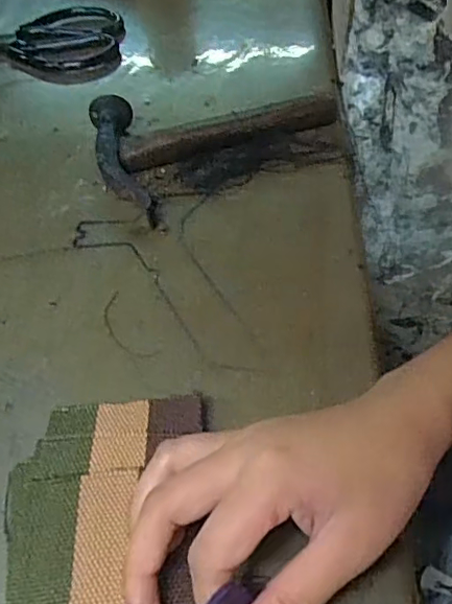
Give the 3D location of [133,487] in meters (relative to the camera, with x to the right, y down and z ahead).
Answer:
(-0.043, 0.085, 0.283)

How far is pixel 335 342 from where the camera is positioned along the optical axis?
13.31 inches

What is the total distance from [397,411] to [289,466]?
57 mm

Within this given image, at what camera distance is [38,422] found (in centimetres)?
32.5

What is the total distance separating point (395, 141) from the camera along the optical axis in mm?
481

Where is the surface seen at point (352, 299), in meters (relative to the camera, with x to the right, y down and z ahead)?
(0.078, -0.002, 0.354)

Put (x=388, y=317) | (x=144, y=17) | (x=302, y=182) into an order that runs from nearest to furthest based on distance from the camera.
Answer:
(x=302, y=182) < (x=388, y=317) < (x=144, y=17)

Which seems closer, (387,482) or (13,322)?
(387,482)

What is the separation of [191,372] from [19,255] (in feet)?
0.50

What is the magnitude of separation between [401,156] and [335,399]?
251 millimetres

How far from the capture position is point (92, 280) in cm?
38.0

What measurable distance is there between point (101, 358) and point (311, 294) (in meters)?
0.13

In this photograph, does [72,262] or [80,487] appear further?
[72,262]

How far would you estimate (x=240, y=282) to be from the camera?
1.214 feet

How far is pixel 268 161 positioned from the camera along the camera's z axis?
0.43m

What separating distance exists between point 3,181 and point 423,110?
325 millimetres

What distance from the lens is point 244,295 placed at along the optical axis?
36.3cm

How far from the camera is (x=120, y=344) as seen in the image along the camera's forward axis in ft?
1.15

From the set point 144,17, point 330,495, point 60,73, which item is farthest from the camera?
point 144,17

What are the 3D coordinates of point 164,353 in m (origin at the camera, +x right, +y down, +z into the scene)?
(-0.035, 0.029, 0.343)

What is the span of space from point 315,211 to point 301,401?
14.4 cm

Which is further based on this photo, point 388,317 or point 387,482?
point 388,317

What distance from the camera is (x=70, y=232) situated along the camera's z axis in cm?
40.6
